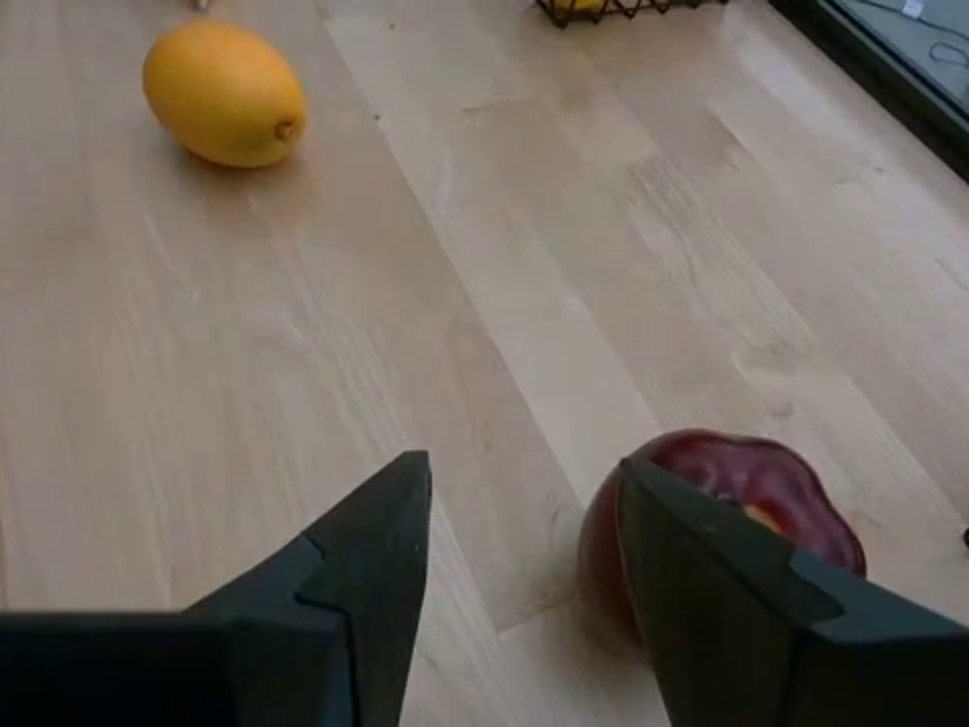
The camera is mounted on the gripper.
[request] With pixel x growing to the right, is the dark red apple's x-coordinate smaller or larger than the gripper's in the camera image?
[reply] Larger.
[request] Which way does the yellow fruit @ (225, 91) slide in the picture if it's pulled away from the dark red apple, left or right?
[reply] Left.
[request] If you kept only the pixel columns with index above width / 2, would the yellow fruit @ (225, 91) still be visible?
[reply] No.
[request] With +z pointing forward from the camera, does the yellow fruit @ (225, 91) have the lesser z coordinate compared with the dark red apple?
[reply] No.
